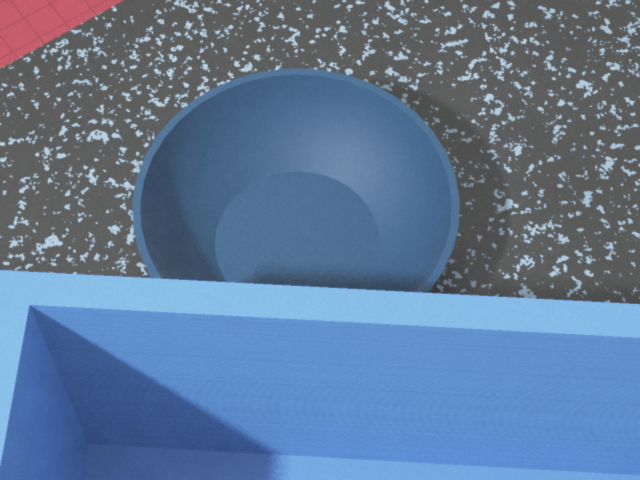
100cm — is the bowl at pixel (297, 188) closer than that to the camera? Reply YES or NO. YES
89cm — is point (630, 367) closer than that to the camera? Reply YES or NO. YES
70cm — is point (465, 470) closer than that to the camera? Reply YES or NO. YES
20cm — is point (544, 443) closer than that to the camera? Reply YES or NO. NO
